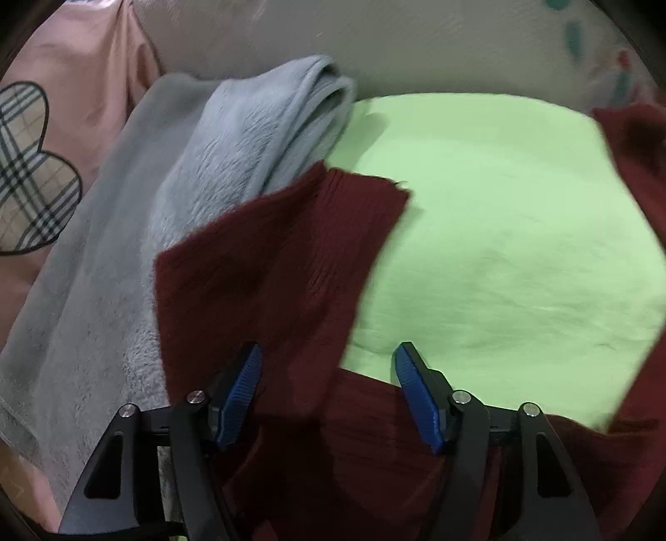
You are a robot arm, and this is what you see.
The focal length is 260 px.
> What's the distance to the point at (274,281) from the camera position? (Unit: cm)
14.3 centimeters
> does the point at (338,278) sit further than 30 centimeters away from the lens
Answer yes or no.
no
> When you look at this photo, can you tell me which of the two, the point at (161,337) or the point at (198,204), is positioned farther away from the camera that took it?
the point at (198,204)
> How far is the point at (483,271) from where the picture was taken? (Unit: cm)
13.2 centimeters
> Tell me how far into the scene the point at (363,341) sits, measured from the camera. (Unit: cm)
14.1 centimeters
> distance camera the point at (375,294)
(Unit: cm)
14.9 centimeters
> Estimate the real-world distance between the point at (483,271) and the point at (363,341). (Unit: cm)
8.2 centimeters
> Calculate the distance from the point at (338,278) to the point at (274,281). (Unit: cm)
3.7 centimeters
